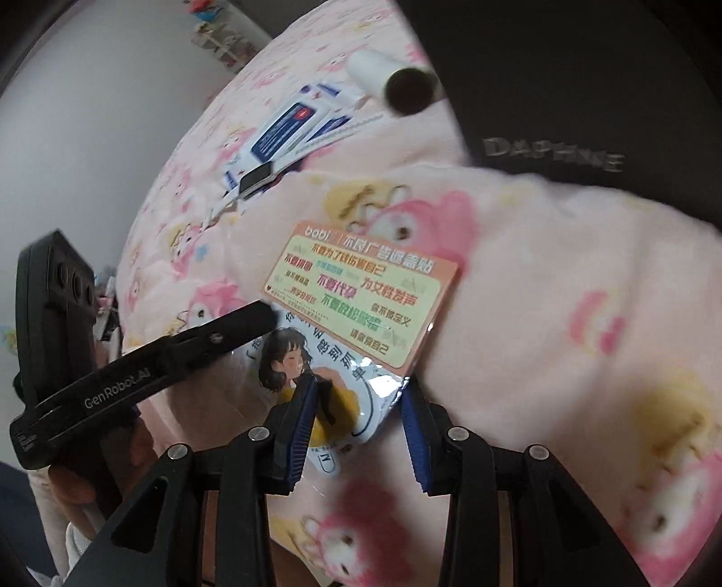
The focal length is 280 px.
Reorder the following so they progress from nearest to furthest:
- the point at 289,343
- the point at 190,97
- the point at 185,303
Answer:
1. the point at 289,343
2. the point at 185,303
3. the point at 190,97

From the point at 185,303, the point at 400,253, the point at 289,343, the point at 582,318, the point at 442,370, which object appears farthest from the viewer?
the point at 185,303

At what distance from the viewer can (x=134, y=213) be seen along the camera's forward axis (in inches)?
57.92

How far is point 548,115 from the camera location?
0.073m

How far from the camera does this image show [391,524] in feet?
0.290

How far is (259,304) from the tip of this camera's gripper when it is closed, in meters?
0.070

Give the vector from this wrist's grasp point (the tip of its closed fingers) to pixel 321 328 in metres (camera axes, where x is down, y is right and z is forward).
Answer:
(-0.027, -0.018, 0.006)

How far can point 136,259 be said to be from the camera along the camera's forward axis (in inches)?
17.05

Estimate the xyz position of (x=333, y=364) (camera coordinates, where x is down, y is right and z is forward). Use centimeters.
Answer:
(2.6, -1.1, 12.7)

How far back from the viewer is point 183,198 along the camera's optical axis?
0.356m

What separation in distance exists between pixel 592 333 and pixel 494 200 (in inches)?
2.81

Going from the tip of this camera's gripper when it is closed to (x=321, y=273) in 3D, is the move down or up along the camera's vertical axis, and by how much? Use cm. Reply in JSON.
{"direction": "up", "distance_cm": 5.5}

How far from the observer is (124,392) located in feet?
0.236

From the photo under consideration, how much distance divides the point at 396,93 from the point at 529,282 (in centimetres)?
15.7

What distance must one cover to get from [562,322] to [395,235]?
0.280 feet

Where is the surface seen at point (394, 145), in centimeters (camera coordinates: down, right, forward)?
(-10.4, 2.4, 15.4)

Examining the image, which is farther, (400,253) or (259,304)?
(259,304)

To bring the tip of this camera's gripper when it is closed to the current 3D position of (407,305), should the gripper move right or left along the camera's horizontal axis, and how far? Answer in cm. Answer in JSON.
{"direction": "right", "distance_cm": 2.0}

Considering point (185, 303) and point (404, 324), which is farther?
point (185, 303)

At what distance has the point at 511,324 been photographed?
9.0 cm

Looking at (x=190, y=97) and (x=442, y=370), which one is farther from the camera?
(x=190, y=97)

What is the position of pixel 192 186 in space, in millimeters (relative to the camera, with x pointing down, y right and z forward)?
(-193, -259, 353)

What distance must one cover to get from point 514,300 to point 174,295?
285mm

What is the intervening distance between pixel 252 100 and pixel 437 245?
47.3cm

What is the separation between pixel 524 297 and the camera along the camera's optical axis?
0.296ft

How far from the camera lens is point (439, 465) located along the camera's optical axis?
0.223 feet

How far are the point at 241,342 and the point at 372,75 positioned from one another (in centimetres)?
21.0
